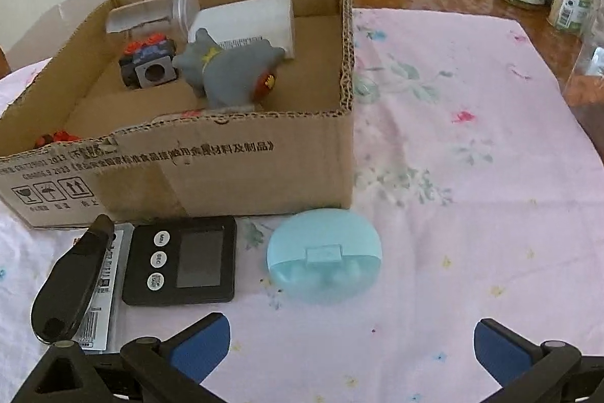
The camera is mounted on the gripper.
Prompt: If a crop mistakenly cut the black timer out of the photo, which half was removed, right or left?
Response: left

Prompt: The black timer would end up on which side, right or left, if the picture were turned through 180°?
Response: right

